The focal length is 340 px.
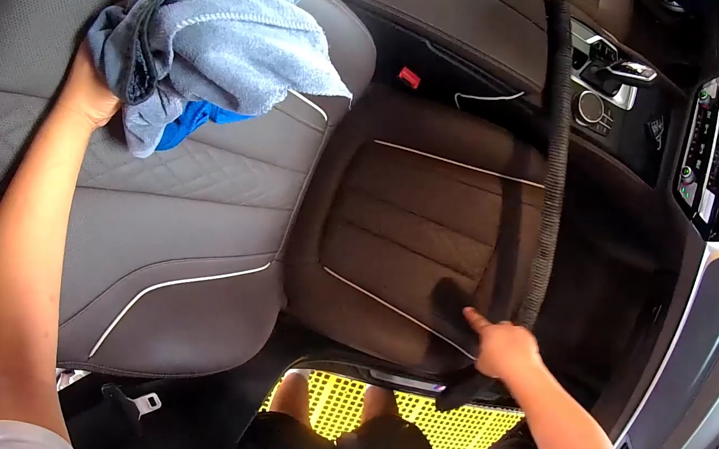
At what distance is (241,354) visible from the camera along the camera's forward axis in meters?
0.437

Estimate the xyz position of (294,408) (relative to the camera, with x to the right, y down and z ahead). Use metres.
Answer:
(-0.182, 0.500, 0.817)

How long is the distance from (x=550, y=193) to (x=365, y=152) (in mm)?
349

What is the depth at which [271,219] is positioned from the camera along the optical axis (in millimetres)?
554

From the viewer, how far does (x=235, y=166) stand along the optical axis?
0.446 m

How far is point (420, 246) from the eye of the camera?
0.636 m

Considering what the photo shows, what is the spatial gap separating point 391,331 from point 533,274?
298mm

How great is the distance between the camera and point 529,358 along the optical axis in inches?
15.24

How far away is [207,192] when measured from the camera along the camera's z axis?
423mm

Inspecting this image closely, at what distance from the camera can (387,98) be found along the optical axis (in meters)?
0.621

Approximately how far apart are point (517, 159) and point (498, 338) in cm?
32.8

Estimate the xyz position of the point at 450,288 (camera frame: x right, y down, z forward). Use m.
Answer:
(0.175, 0.125, 0.636)

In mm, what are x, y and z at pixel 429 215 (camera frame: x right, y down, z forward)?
(131, -17, 630)

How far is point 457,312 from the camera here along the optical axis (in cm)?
63.4

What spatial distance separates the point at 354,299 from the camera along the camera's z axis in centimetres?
67.0
